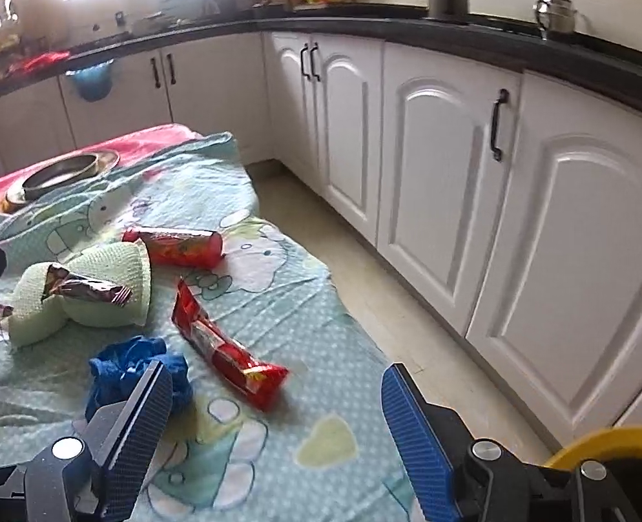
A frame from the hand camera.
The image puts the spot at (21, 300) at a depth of 246 mm.
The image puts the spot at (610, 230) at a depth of 462 mm.
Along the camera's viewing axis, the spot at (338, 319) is 279 mm out.
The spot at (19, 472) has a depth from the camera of 60 mm.
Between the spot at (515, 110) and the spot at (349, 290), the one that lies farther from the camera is the spot at (349, 290).
